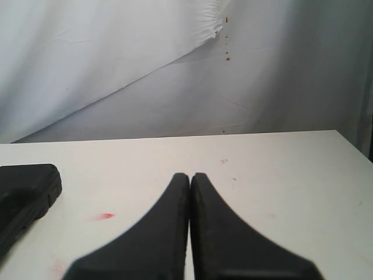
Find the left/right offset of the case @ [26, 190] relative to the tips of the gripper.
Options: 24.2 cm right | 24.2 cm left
24.2 cm left
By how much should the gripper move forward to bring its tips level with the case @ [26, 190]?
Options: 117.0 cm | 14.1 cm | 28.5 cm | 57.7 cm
28.5 cm
